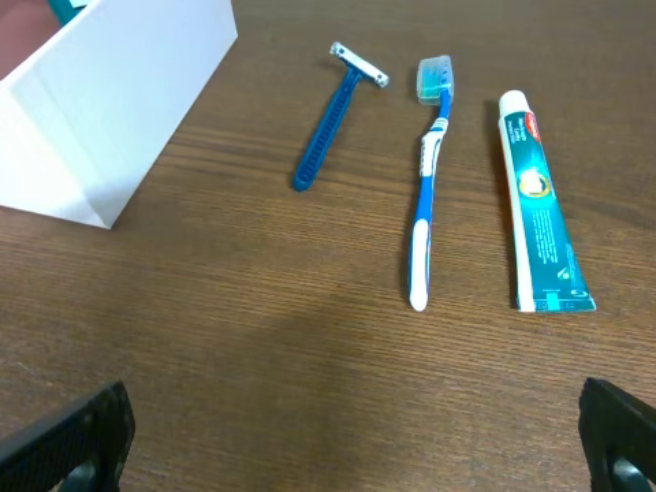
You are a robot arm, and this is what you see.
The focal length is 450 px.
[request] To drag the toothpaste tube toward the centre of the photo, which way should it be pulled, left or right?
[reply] Left
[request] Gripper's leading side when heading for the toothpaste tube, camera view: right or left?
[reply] Right
